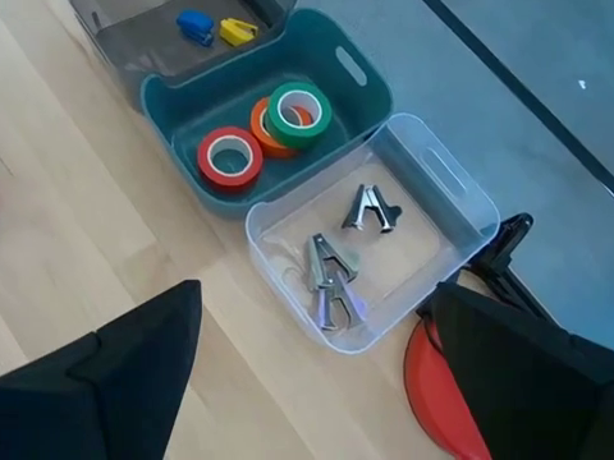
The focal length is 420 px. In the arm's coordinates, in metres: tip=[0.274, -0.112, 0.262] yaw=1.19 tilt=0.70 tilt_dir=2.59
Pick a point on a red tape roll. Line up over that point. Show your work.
Red tape roll: at (229, 138)
Going straight down, the gripper lands at: (251, 351)
Gap right in the picture ≈ -0.028 m
Gap up in the picture ≈ 0.196 m
Picture right, in the arm's axes = (cos(yaw), sin(yaw)) = (cos(1.19), sin(1.19)) = (0.372, 0.928)
Picture up, in the arm's axes = (-sin(yaw), cos(yaw)) = (-0.928, 0.372)
Move = gap right × picture right + gap up × picture up = -0.028 × (0.372, 0.928) + 0.196 × (-0.928, 0.372) = (-0.192, 0.047) m
Target = tip + move = (0.274, -0.112) + (-0.192, 0.047) = (0.082, -0.065) m
Distance to move = √((-0.192)² + 0.047²) = 0.198 m
Lined up before the move (within 0.02 m)? 0.198 ≥ 0.02, so no
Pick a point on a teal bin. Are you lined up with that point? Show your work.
Teal bin: at (312, 55)
Going straight down, the gripper lands at: (251, 351)
Gap right in the picture ≈ 0.055 m
Gap up in the picture ≈ 0.294 m
Picture right, in the arm's axes = (cos(yaw), sin(yaw)) = (cos(1.19), sin(1.19)) = (0.372, 0.928)
Picture up, in the arm's axes = (-sin(yaw), cos(yaw)) = (-0.928, 0.372)
Move = gap right × picture right + gap up × picture up = 0.055 × (0.372, 0.928) + 0.294 × (-0.928, 0.372) = (-0.252, 0.160) m
Target = tip + move = (0.274, -0.112) + (-0.252, 0.160) = (0.022, 0.048) m
Distance to move = √((-0.252)² + 0.160²) = 0.299 m
Lined up (within 0.02 m)? 0.299 ≥ 0.02, so no
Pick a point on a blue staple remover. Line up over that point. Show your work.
Blue staple remover: at (196, 24)
Going straight down, the gripper lands at: (251, 351)
Gap right in the picture ≈ -0.069 m
Gap up in the picture ≈ 0.333 m
Picture right, in the arm's axes = (cos(yaw), sin(yaw)) = (cos(1.19), sin(1.19)) = (0.372, 0.928)
Picture up, in the arm's axes = (-sin(yaw), cos(yaw)) = (-0.928, 0.372)
Move = gap right × picture right + gap up × picture up = -0.069 × (0.372, 0.928) + 0.333 × (-0.928, 0.372) = (-0.335, 0.060) m
Target = tip + move = (0.274, -0.112) + (-0.335, 0.060) = (-0.061, -0.052) m
Distance to move = √((-0.335)² + 0.060²) = 0.340 m
Lined up before the move (within 0.02 m)? 0.340 ≥ 0.02, so no
